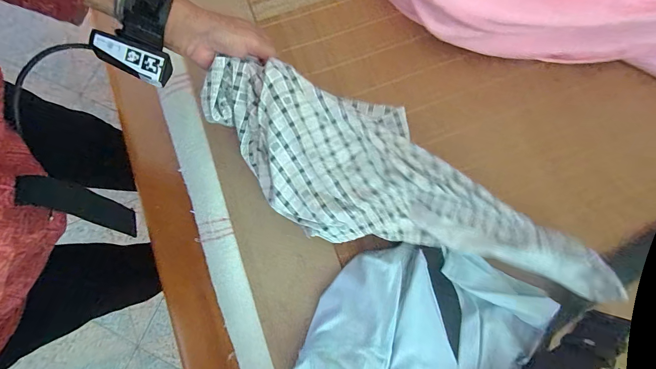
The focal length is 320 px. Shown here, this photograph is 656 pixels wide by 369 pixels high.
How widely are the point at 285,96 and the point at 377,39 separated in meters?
0.204

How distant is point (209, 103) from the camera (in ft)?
1.132

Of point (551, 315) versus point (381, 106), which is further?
point (381, 106)

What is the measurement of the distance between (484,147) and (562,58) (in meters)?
0.156

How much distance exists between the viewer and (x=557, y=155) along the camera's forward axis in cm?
41.3

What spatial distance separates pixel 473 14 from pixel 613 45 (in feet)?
0.573

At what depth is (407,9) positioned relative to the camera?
458mm

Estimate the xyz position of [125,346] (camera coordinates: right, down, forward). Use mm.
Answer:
(-559, 447, 878)

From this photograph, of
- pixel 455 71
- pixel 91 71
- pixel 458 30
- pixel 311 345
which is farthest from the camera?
pixel 91 71

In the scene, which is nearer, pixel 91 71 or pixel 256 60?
pixel 256 60

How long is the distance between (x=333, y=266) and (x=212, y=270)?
0.511 ft

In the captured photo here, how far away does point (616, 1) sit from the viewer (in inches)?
13.54

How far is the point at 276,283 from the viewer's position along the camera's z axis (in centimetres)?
38.8

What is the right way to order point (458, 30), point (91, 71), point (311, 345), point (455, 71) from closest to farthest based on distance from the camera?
point (311, 345)
point (458, 30)
point (455, 71)
point (91, 71)

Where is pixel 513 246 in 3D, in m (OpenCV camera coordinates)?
(0.196, 0.066, 0.336)

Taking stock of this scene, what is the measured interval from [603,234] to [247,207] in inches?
17.36

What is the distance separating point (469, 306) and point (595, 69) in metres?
0.364

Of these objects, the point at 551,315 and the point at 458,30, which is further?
the point at 458,30

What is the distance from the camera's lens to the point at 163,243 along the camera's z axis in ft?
1.400

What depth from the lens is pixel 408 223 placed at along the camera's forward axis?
0.357 metres

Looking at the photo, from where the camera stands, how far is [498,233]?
1.111 ft

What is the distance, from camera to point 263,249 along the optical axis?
1.294 feet

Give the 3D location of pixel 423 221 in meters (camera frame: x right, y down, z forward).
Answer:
(0.106, 0.041, 0.353)
